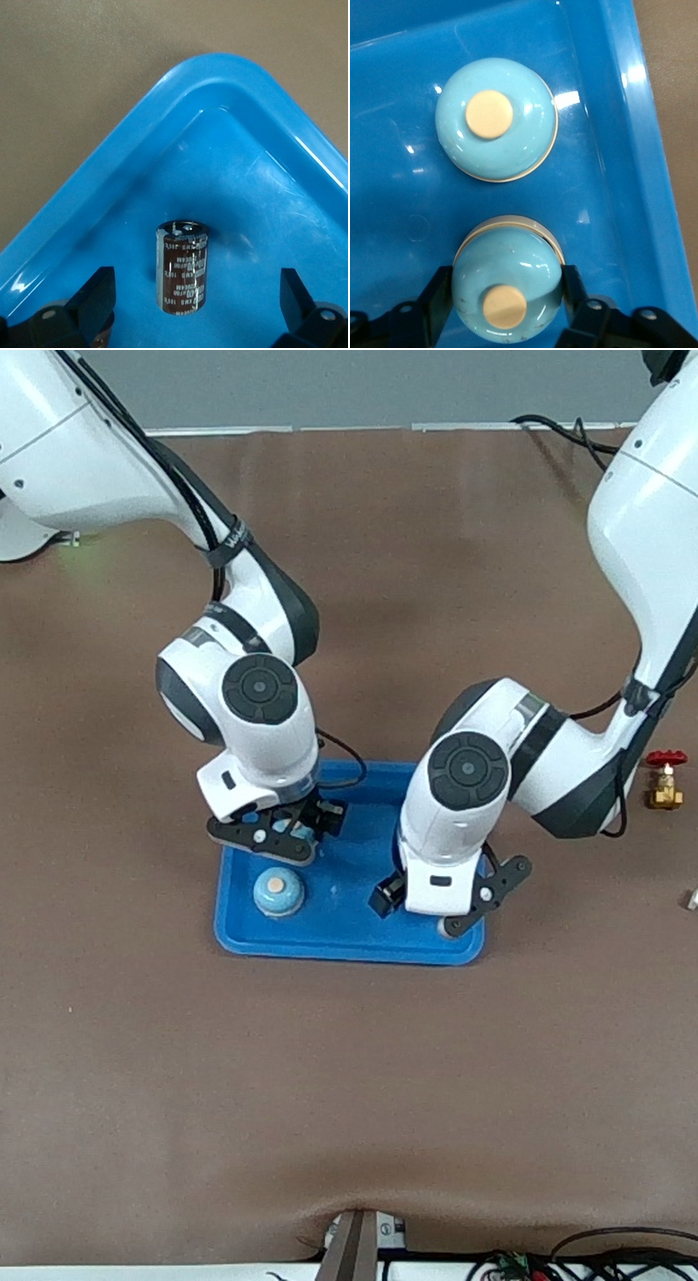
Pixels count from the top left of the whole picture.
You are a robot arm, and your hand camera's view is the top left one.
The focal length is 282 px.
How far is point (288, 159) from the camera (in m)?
0.16
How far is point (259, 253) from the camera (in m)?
0.18
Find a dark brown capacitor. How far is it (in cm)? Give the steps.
Location: (183, 272)
Edge pixels: (181, 314), (183, 220)
Span in pixels = sqrt((183 - 181)**2 + (314 - 220)**2) = 94 px
Real span ~ 5.2 cm
Depth = focal length * real span / span in pixels = 282 * 5.2 / 94 = 15.6 cm
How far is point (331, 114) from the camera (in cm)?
16.8
